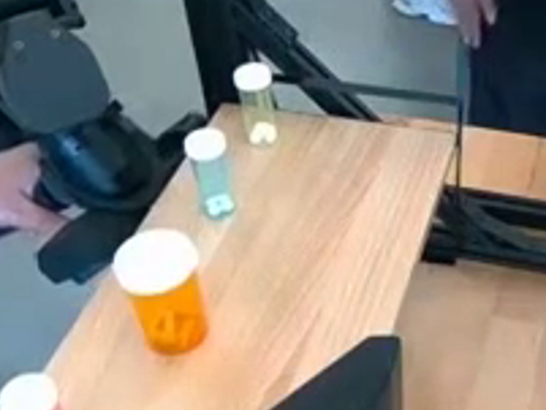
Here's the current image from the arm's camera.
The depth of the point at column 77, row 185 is 637 millimeters.
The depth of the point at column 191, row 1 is 705 millimeters.
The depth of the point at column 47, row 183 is 643 millimeters.
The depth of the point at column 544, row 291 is 739 millimeters.
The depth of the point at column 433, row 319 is 735 millimeters.
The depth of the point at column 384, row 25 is 2589 millimeters.
